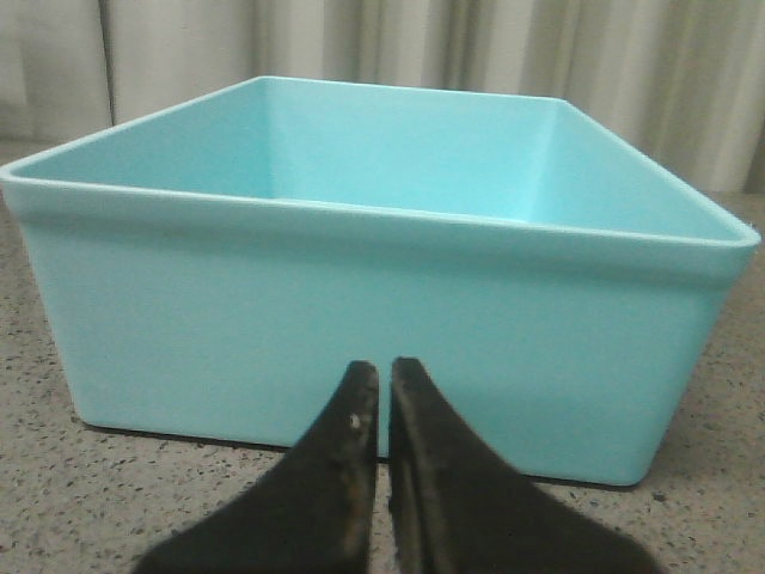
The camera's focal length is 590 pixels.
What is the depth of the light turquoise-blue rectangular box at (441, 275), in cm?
18.2
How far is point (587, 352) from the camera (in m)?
0.189
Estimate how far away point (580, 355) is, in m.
0.190
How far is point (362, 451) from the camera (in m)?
0.078
